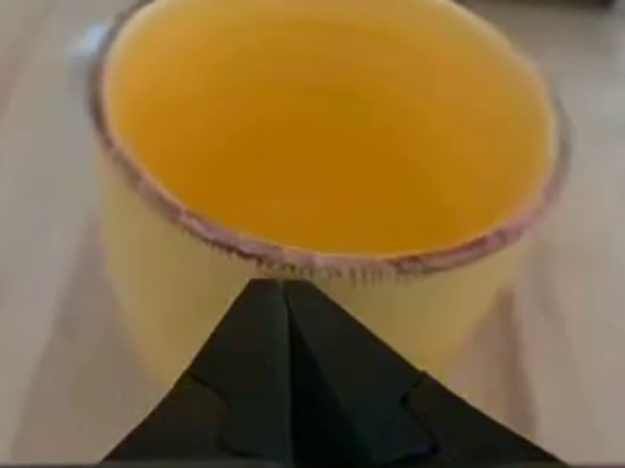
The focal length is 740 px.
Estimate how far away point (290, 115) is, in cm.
18.5
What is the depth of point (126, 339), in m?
0.213
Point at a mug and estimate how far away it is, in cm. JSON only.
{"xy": [327, 119], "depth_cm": 18.5}
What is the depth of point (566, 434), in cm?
20.2
